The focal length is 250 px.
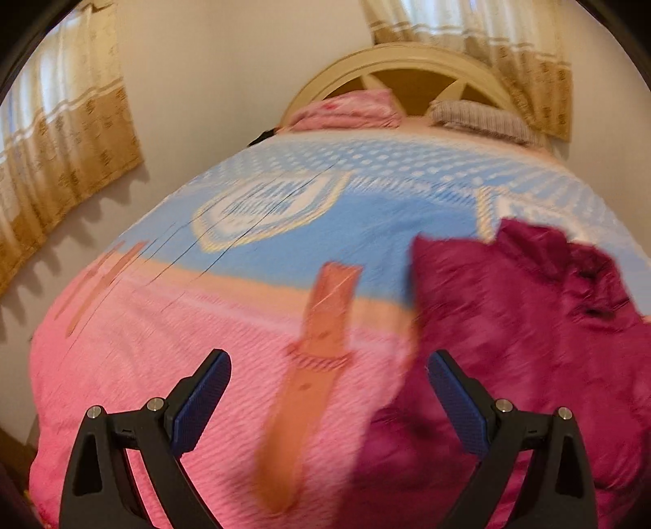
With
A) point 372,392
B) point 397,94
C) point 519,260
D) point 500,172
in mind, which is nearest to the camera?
point 372,392

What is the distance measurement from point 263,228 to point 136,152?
1.323 m

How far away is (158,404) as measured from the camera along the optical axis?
63mm

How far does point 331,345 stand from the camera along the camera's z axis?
0.742ft

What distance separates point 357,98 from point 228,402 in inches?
57.79

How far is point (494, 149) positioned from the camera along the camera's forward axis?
745 millimetres

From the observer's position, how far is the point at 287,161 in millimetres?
695

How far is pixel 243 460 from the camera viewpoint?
15.0 centimetres

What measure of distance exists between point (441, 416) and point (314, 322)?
0.497 ft

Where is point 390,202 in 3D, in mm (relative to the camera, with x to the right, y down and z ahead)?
(110, -135, 414)

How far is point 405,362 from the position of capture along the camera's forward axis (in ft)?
0.670

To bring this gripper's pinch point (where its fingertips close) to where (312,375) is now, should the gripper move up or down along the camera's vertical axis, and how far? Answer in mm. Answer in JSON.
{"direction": "down", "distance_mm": 47}

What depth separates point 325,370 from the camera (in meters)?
0.208

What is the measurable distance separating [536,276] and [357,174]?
1.427 feet

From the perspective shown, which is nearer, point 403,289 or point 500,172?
point 403,289

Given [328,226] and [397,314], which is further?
[328,226]

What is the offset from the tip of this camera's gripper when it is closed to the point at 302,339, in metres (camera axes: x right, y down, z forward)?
(-0.024, 0.021, 0.104)

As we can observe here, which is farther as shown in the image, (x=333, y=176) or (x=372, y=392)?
(x=333, y=176)

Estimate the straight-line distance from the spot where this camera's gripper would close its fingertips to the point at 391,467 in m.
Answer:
0.102

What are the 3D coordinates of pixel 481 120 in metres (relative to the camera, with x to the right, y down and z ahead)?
(0.784, -0.816, 0.907)

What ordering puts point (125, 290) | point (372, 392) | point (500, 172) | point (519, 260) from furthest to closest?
point (500, 172) → point (125, 290) → point (519, 260) → point (372, 392)

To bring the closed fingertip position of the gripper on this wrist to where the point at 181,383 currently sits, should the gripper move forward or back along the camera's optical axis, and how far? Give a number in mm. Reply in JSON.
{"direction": "back", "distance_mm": 54}

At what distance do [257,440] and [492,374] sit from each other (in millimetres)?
189

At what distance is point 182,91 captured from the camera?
114.0cm

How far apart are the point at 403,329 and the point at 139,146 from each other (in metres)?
1.619

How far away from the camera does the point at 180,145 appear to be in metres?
1.325

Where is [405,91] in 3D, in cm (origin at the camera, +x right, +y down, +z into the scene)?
(48.0, -117.3, 117.5)
